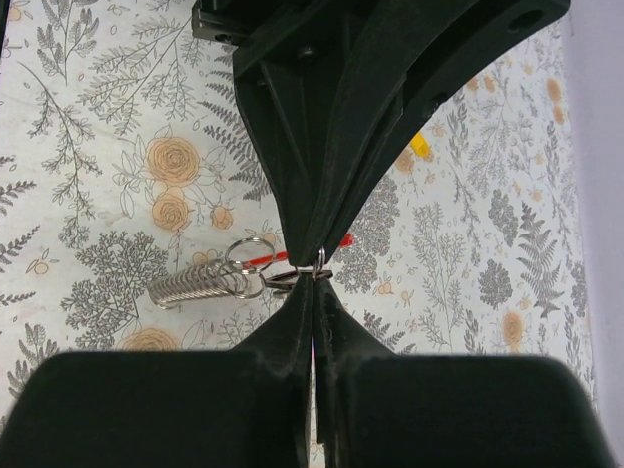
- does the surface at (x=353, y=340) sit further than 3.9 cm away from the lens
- Yep.
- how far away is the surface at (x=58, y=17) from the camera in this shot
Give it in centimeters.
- 27.7 cm.
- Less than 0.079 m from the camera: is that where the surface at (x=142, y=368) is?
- Yep.
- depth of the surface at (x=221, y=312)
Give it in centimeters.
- 30.1 cm.
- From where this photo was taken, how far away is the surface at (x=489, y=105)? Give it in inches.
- 20.0 in.
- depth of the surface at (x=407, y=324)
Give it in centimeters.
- 38.9 cm.
